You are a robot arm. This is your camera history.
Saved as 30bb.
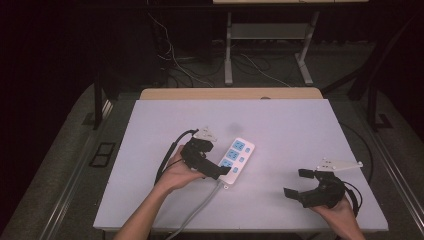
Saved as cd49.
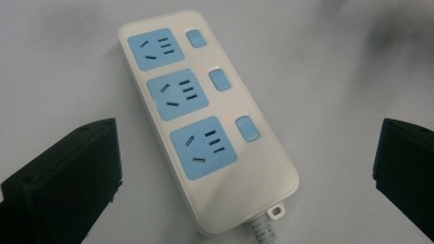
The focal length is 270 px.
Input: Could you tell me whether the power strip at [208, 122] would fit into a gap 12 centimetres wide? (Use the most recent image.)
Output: Yes
